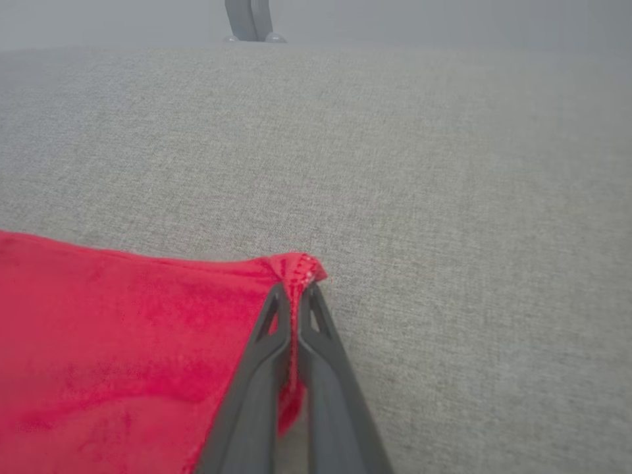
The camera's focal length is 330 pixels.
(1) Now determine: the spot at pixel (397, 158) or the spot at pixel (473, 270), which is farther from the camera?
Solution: the spot at pixel (397, 158)
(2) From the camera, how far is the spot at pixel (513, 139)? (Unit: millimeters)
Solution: ~179 mm
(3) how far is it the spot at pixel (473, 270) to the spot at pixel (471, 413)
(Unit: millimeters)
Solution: ~52 mm
